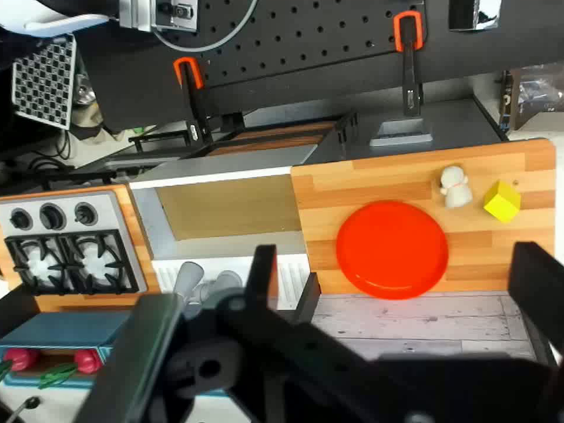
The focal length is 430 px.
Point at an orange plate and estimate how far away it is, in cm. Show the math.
Location: (391, 244)
Opposite edges: (336, 250), (447, 250)
Apparent span = 447 - 336 = 111 px
Actual span ≈ 18.6 cm
Distance from the camera = focal length · actual span / apparent span = 430 · 18.6 / 111 = 72.1 cm
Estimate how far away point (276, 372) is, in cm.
9.2
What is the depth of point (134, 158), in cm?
116.6
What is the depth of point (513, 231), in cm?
67.1
